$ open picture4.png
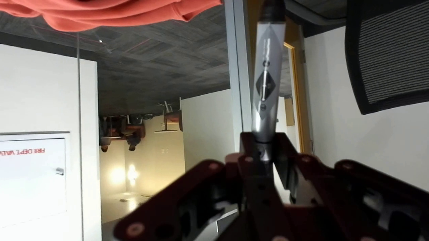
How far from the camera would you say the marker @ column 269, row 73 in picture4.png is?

0.14 meters

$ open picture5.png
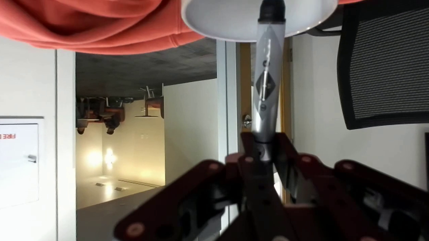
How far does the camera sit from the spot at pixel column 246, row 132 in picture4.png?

0.16 meters

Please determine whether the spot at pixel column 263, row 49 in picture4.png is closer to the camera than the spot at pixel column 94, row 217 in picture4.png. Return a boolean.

True

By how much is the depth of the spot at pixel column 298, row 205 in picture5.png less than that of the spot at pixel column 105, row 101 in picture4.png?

4.69 meters

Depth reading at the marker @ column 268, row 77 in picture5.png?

0.14 meters

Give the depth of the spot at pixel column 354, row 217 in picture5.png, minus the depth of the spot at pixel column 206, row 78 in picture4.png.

-3.77 meters

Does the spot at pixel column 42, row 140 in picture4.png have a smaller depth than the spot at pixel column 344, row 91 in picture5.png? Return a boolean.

False

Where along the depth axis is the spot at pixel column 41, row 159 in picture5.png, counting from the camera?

2.24 meters

